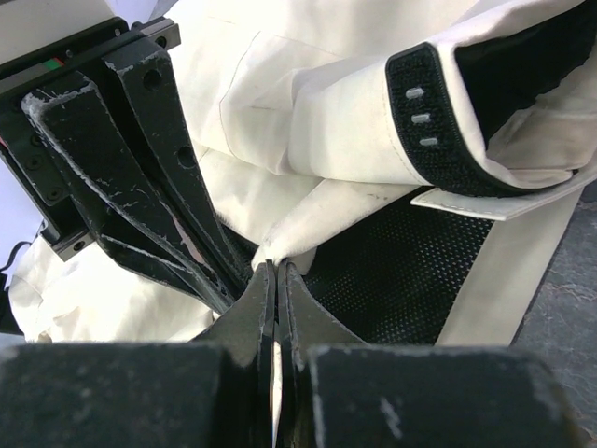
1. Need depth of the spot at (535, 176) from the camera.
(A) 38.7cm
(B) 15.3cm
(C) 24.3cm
(B)
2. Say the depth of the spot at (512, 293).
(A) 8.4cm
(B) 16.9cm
(B)
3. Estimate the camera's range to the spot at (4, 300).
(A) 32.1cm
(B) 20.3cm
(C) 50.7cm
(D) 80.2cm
(C)
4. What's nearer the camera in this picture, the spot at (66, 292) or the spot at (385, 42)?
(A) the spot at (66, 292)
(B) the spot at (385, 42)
(B)
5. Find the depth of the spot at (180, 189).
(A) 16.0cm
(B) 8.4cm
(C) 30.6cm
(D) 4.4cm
(A)
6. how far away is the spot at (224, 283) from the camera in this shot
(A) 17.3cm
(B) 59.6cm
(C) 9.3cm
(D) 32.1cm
(A)
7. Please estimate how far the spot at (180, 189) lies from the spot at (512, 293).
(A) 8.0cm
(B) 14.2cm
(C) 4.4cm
(B)
